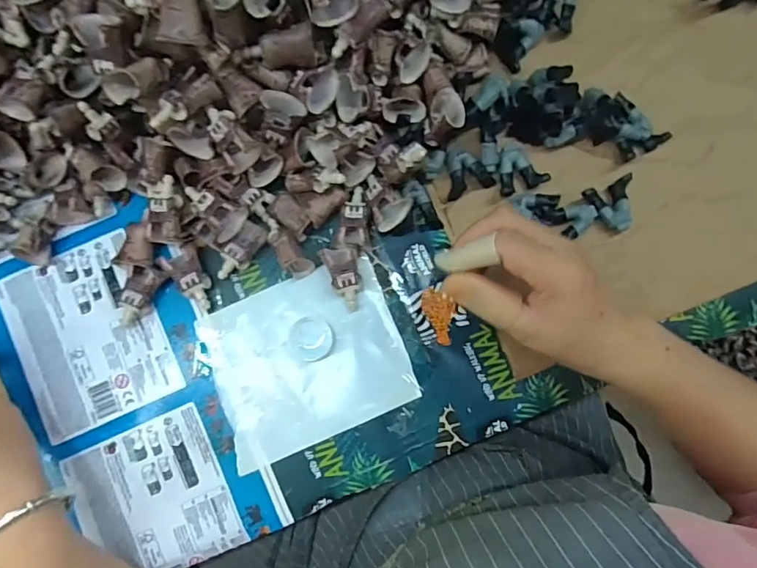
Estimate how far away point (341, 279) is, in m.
0.352
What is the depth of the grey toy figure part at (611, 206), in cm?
36.3
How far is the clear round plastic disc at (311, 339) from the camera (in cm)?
35.8
